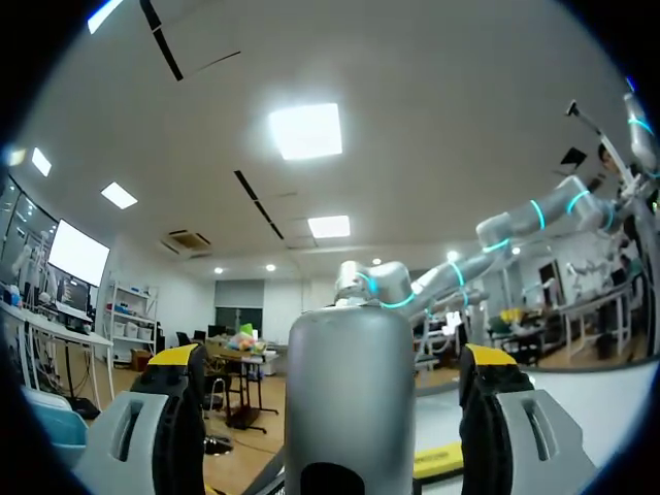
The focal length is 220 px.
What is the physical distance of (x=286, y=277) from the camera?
547.4 cm

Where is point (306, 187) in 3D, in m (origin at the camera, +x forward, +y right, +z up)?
(2.526, -0.343, 0.823)

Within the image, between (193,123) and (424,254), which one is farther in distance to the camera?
(424,254)

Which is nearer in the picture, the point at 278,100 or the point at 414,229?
the point at 278,100

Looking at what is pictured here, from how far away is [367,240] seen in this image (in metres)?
3.934

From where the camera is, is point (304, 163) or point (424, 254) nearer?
point (304, 163)

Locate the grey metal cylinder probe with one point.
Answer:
(352, 393)

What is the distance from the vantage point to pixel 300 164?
216.7cm

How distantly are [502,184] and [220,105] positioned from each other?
3.529 m

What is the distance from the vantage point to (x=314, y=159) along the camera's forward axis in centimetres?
211.5

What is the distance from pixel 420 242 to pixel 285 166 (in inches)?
116.85

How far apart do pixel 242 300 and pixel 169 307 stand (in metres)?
1.983

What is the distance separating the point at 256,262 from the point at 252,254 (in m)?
0.356

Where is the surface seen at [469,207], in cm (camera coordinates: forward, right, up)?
(294.0, 213.0, 75.8)

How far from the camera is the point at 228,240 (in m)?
3.617

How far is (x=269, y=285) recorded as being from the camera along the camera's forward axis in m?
5.420

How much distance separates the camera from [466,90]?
4.009 feet

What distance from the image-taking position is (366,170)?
2.301 metres
